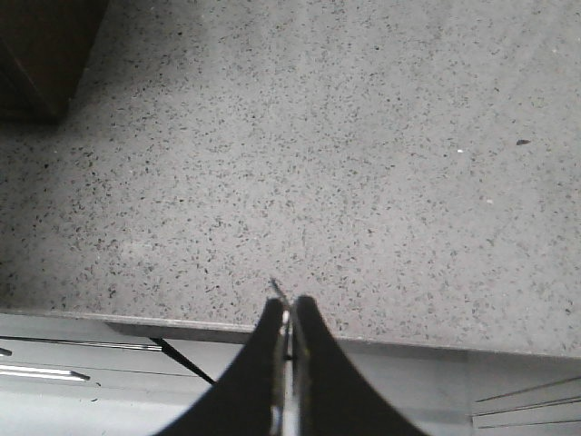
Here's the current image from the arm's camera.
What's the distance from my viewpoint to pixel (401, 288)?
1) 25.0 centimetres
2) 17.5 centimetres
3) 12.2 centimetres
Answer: 1) 25.0 centimetres
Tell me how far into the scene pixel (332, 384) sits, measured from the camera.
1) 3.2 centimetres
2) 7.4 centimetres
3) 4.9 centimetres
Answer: 2) 7.4 centimetres
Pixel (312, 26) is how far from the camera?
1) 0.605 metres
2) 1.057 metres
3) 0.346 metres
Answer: 3) 0.346 metres
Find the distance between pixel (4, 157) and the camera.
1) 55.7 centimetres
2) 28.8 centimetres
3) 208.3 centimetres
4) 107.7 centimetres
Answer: 2) 28.8 centimetres
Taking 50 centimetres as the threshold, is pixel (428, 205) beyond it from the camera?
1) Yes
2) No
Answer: 2) No
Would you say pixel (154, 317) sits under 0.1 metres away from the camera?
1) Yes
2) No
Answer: 2) No
